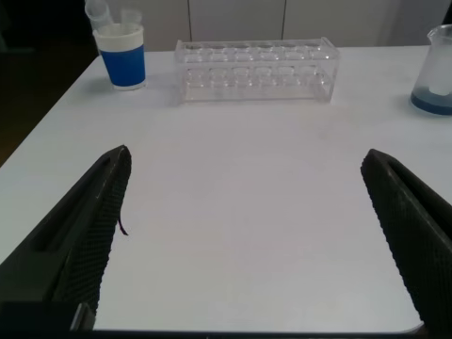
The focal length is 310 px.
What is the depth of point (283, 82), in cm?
46.1
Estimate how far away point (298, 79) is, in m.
0.461
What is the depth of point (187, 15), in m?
1.285
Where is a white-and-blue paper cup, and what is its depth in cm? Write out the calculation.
Pixel: (120, 46)
Opposite edges: (117, 23), (121, 89)
Size in the image = √((121 − 117)² + (89 − 23)²) = 66 px
Actual size ≈ 10.1 cm
Depth = focal length × actual size / size in the image = 310 × 10.1 / 66 = 47.4 cm
